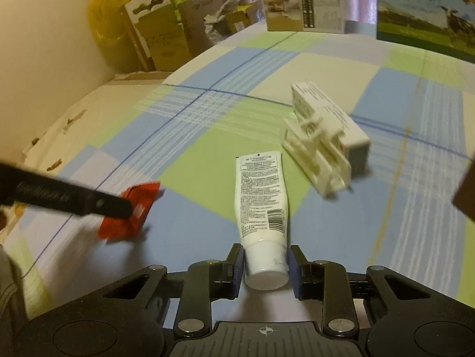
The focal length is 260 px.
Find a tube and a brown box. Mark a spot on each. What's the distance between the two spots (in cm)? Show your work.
Tube: at (259, 196), depth ≈ 17.0 cm
Brown box: at (193, 11), depth ≈ 94.1 cm
Difference across the image ≈ 88.6 cm
Depth difference = 94.1 - 17.0 = 77.1 cm
Straight-line distance = sqrt(difference across the image^2 + depth difference^2) = sqrt(88.6^2 + 77.1^2) = 117.4 cm
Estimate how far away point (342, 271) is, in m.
0.088
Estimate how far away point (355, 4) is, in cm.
109.9
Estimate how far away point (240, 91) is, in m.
0.351
